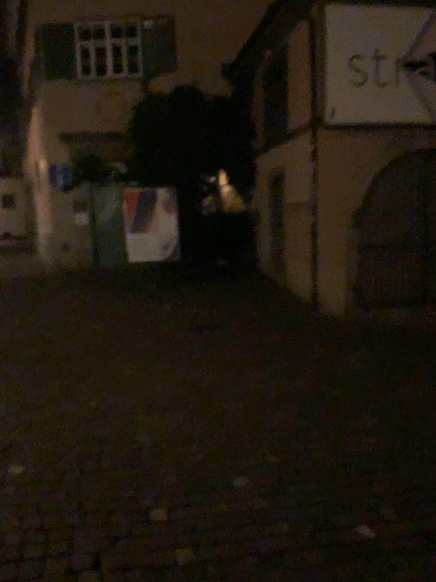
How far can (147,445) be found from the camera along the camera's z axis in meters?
3.31

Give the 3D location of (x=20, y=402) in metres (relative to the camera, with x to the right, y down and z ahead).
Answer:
(-1.58, 0.95, 3.96)

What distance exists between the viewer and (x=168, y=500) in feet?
8.86

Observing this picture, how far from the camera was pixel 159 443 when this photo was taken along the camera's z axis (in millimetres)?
3355

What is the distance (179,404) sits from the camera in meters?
4.04

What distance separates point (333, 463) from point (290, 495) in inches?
19.8

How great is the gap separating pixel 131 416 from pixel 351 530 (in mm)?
1858

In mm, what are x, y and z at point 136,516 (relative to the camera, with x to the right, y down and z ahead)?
(-416, 1191, 2541)

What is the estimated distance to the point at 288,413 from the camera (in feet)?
13.0

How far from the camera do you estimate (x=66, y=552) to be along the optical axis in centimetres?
223

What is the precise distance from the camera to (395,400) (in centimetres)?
431

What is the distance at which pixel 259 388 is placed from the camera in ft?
14.7

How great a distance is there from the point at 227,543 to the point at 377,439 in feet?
5.33

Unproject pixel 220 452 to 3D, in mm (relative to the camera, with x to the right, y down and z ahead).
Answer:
(22, 1113, 3275)

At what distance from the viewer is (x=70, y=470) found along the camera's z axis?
2.94m
